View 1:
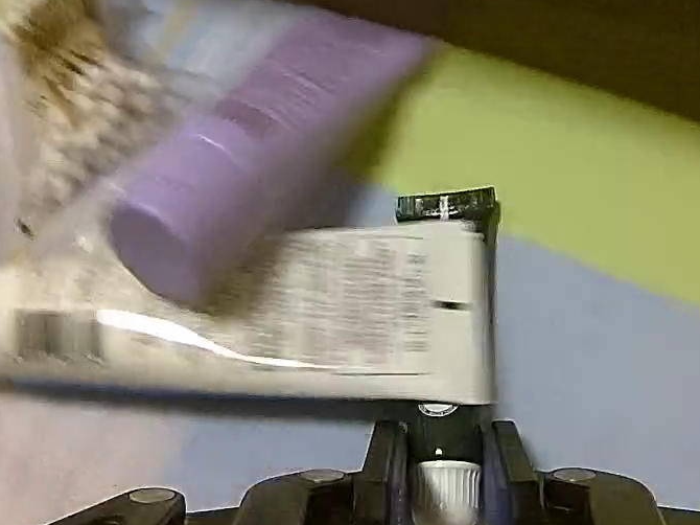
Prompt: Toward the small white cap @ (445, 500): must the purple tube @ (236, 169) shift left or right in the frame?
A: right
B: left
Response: A

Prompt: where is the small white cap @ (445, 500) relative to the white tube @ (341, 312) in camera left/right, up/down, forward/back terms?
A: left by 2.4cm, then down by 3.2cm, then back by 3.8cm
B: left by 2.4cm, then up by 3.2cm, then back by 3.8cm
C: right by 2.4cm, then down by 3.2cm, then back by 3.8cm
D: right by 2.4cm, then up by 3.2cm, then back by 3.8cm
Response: C

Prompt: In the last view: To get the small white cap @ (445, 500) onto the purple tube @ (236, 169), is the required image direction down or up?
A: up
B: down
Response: A

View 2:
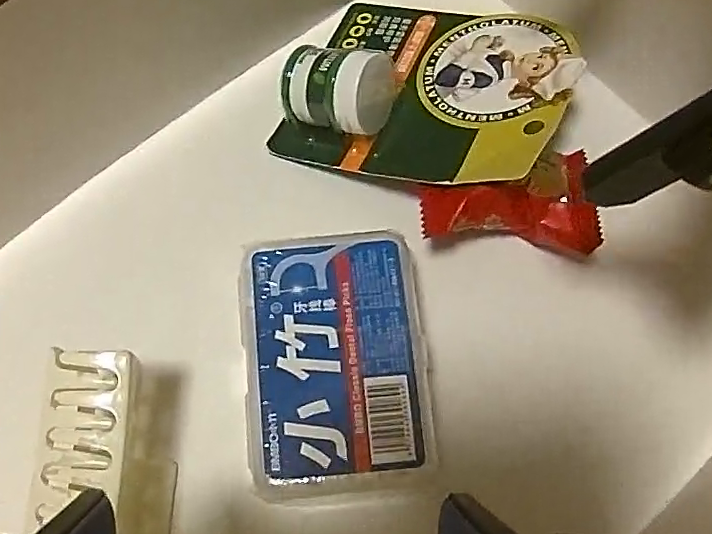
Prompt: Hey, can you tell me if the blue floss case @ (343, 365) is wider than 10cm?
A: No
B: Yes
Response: A

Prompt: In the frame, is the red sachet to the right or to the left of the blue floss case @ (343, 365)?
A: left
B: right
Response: B

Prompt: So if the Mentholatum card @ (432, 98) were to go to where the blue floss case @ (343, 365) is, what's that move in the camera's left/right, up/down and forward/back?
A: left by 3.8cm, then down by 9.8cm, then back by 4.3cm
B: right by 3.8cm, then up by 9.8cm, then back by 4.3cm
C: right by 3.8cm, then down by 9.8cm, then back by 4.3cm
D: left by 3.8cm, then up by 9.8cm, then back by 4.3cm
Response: A

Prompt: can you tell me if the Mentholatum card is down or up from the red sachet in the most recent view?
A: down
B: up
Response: B

